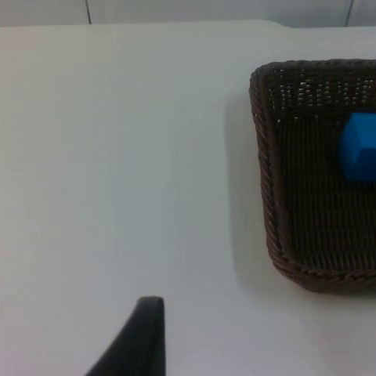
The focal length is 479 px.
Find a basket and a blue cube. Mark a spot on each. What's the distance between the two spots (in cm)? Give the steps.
Basket: at (261, 156), depth: about 46.6 cm
Blue cube: at (373, 147), depth: about 47.0 cm
Difference in the image plane: about 10.8 cm
Depth difference = 47.0 - 46.6 = 0.4 cm
Straight-line distance = sqrt(difference in the image plane^2 + depth difference^2) = sqrt(10.8^2 + 0.4^2) = 10.8 cm
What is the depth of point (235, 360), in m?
0.40
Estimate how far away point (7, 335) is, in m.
0.42
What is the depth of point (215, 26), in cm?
74.4
